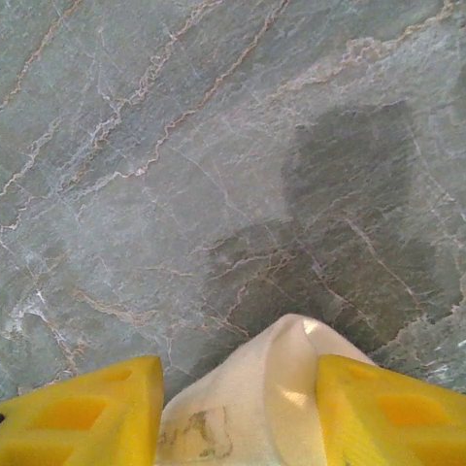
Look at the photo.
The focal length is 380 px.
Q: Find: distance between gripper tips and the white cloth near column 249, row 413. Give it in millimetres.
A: The gap is 11mm.
